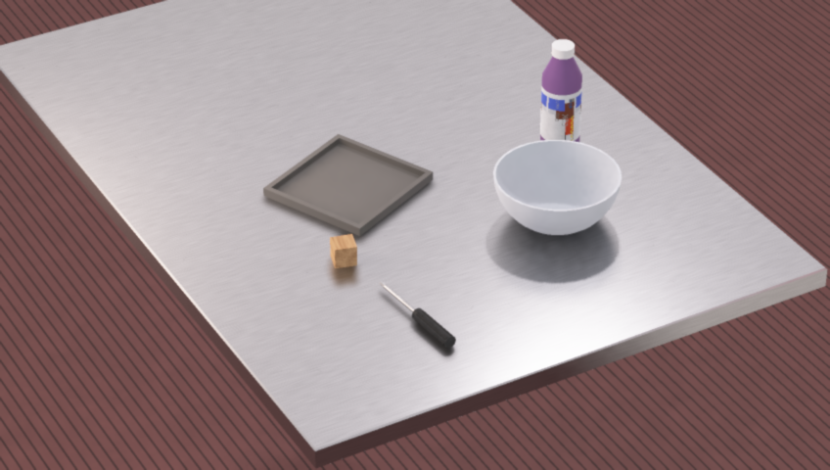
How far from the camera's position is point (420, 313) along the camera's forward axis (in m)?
3.229

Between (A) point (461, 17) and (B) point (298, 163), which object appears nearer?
(B) point (298, 163)

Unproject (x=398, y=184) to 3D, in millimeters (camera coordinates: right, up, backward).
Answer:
(-21, 67, -3485)

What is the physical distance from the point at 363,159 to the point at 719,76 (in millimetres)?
1886

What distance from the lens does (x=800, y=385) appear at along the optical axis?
14.639 feet

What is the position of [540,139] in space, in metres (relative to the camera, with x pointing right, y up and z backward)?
(0.171, 0.130, -3.567)

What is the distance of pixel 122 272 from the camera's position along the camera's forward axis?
4.734 metres

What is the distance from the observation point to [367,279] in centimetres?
331.5

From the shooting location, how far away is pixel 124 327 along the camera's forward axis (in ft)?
15.090

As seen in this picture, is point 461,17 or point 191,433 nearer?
point 461,17

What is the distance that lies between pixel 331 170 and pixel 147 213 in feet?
0.845

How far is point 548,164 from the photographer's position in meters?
3.462

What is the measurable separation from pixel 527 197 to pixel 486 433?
98.8cm

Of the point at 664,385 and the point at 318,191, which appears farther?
the point at 664,385

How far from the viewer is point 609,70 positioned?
5.300 metres

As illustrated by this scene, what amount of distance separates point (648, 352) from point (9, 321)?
112.3cm

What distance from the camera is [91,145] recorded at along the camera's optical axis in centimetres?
357.0
